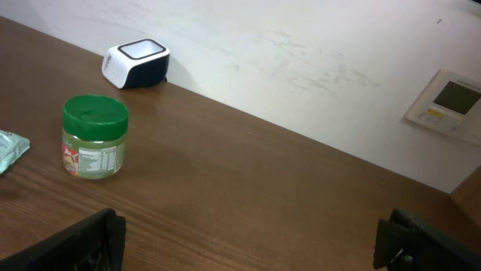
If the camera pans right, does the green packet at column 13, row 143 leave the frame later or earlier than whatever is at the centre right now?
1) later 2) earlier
2) earlier
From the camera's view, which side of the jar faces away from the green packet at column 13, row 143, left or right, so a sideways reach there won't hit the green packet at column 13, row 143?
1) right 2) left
1) right
